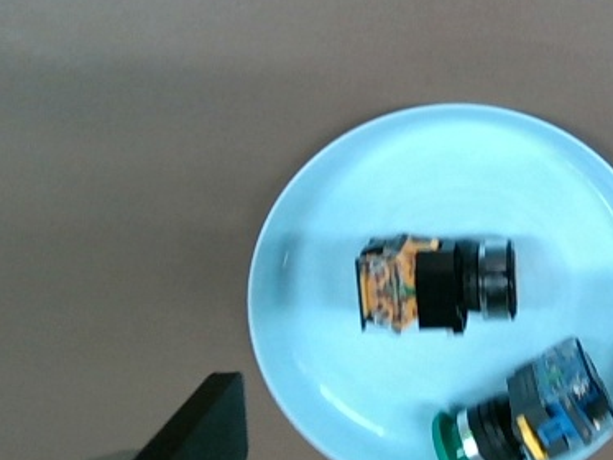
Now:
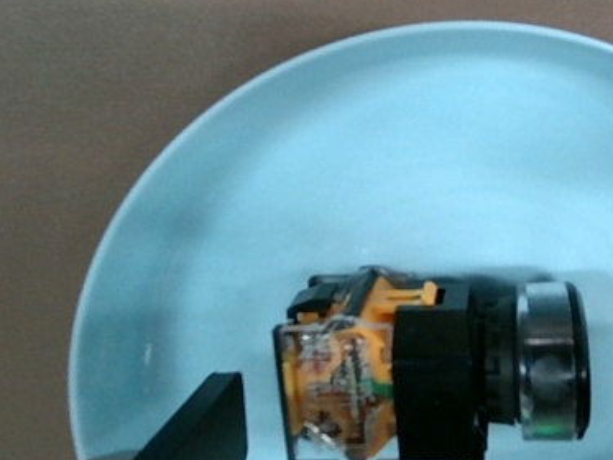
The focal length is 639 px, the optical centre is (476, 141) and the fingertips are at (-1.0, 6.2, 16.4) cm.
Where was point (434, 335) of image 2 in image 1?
[436, 264]
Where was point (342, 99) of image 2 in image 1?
[389, 141]
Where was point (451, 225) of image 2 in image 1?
[447, 209]
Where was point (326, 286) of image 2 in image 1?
[379, 241]
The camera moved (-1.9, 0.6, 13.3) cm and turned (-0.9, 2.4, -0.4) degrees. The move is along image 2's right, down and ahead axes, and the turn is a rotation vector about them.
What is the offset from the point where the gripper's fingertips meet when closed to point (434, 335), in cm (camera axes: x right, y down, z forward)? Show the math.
Same point in image 1: (436, 264)
Lens distortion: small
Without the rotation = (436, 264) rotated by (0.9, -2.4, 0.4) degrees = (408, 254)
Parallax in y = 254 - 335 = -81 px
Pixels from centre = 254 - 141 = 113 px
Depth = (focal length · move down - pixels from centre · move ahead) / parallax = (639 · 0.6 - 113 · 13.3) / (-81) = (383.4 - 1502.9) / (-81) = -1119.5 / (-81) = 13.8 cm
Right of the camera = (x - centre x) · depth / focal length = (434 - 476) · 13.8 / 639 = -0.9 cm
Down from the camera = (y - centre y) · depth / focal length = (335 - 141) · 13.8 / 639 = 4.2 cm
From the fingertips = (right, down, depth) - fingertips = (-0.9, 4.2, 13.8) - (-1.0, 6.2, 16.4) = (0.1, -2.0, -2.6) cm
Between the fingers? no
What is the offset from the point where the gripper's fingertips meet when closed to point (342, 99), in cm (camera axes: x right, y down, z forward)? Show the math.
Same point in image 1: (389, 141)
Lens distortion: small, but the point shifts too little to triangulate reliably
Depth ≈ 14.9 cm
Right of the camera = (x - centre x) · depth / focal length = (342 - 476) · 14.9 / 639 = -3.1 cm
Down from the camera = (y - centre y) · depth / focal length = (99 - 141) · 14.9 / 639 = -1.0 cm
From the fingertips = (right, down, depth) - fingertips = (-3.1, -1.0, 14.9) - (-1.0, 6.2, 16.4) = (-2.1, -7.2, -1.5) cm
Between the fingers? no
